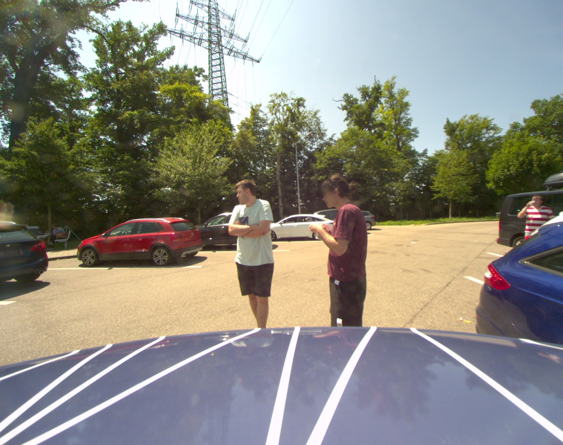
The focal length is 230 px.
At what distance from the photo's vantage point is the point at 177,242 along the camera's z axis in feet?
24.0

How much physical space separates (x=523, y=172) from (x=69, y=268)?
36.2m

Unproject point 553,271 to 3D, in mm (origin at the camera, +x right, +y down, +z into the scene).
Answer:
(1807, 328, 1370)

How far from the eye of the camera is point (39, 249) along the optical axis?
5875 millimetres

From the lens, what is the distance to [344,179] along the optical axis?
87.2 ft

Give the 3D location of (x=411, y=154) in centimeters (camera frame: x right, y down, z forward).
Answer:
(1991, -1039, 3242)

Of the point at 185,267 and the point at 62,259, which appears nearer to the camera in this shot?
the point at 185,267

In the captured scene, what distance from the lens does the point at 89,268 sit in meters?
7.56

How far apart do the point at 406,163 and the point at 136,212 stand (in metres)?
31.0

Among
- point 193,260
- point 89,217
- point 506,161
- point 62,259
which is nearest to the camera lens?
point 193,260

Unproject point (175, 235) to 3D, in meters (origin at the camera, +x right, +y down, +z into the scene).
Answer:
(-3.26, 0.39, 7.33)

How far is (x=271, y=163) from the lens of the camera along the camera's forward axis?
94.0ft

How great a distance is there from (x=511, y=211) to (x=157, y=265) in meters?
10.7

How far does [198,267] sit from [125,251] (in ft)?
7.27

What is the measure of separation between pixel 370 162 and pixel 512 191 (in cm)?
1568

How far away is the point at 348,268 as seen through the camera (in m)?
1.69

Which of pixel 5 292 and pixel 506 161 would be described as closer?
pixel 5 292

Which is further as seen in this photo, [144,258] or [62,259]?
[62,259]

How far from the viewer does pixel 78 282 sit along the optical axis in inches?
254

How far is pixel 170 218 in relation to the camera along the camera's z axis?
21024 millimetres

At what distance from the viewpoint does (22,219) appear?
683 inches

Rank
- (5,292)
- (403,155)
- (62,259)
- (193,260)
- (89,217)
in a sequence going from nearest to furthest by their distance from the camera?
1. (5,292)
2. (193,260)
3. (62,259)
4. (89,217)
5. (403,155)

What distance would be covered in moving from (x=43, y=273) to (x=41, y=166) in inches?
390
